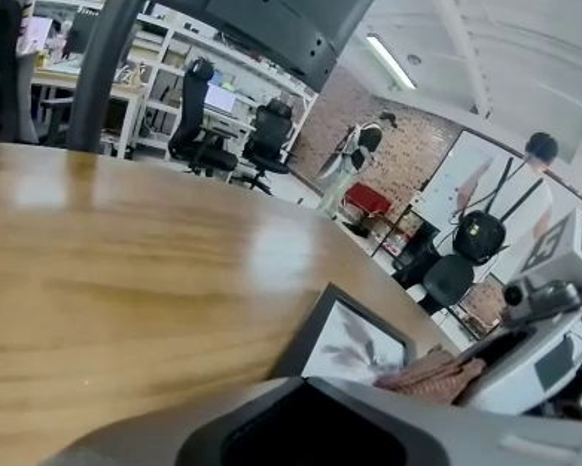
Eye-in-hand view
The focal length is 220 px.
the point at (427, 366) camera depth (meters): 0.106
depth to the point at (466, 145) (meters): 1.535
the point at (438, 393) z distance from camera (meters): 0.085
